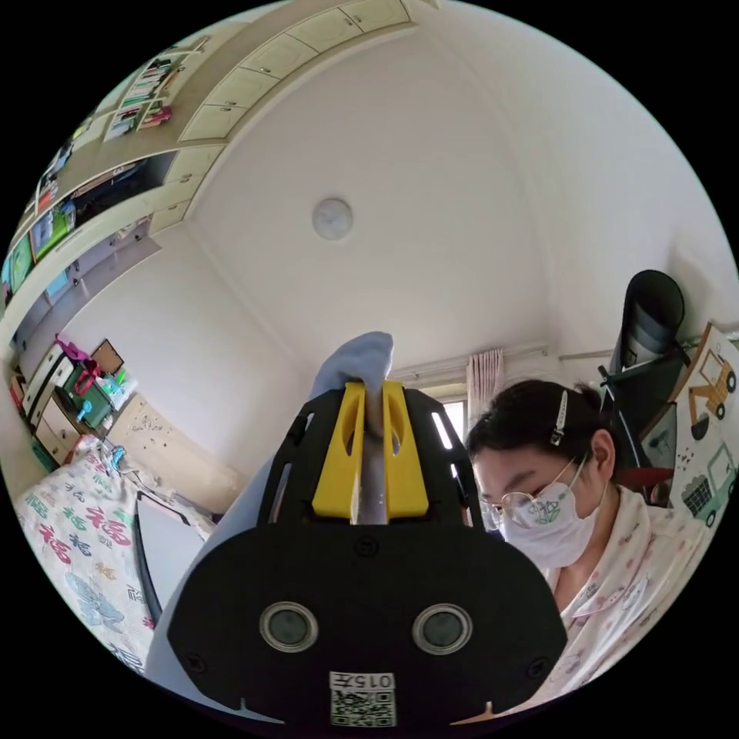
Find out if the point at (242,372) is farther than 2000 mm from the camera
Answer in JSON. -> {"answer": true}
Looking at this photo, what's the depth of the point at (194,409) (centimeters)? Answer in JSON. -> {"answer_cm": 277.2}
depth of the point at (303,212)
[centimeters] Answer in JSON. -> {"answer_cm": 242.3}
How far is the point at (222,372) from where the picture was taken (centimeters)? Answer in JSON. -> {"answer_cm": 330.9}
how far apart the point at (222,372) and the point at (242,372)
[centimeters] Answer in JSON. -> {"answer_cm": 41.4}
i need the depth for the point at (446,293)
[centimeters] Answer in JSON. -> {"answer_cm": 302.5}
